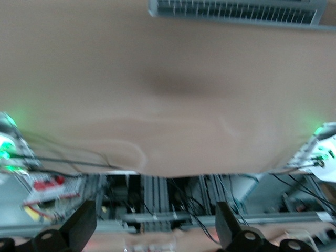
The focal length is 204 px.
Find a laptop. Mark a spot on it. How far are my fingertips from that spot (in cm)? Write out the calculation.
Where the fingertips would meet: at (156, 205), depth ≈ 16.4 cm
Laptop: at (236, 11), depth ≈ 33.7 cm
Forward = object depth - fingertip depth = 33.7 - 16.4 = 17.3 cm
Right of the fingertips ≈ 12.2 cm
Down from the fingertips ≈ -25.8 cm
Total distance = √(forward² + right² + down²) = √(17.3² + 12.2² + (-25.8)²) = 33.4 cm
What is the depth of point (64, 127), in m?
0.507
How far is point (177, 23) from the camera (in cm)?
35.7
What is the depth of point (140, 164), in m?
0.644
